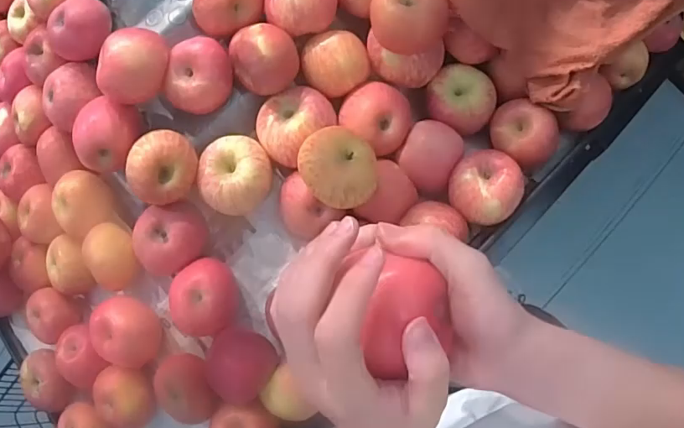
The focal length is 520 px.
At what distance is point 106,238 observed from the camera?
51.2 cm

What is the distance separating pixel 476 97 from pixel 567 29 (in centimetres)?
12.5

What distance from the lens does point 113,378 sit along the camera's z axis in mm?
513

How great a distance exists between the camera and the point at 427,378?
0.254 meters

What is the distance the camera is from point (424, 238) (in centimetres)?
27.9

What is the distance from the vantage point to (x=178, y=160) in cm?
48.9

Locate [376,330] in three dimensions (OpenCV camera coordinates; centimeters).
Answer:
(1.7, 6.1, 26.5)

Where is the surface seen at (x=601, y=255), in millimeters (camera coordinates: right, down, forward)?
(720, 116, 1303)

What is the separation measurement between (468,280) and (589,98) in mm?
332

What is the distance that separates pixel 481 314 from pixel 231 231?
0.357 metres

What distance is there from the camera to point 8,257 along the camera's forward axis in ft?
1.834

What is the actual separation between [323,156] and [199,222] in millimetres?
179

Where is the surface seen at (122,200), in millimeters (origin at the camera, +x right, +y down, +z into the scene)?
(-260, -16, 569)

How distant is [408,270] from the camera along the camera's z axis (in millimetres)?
277

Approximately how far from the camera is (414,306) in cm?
26.8

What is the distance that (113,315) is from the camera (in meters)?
0.507
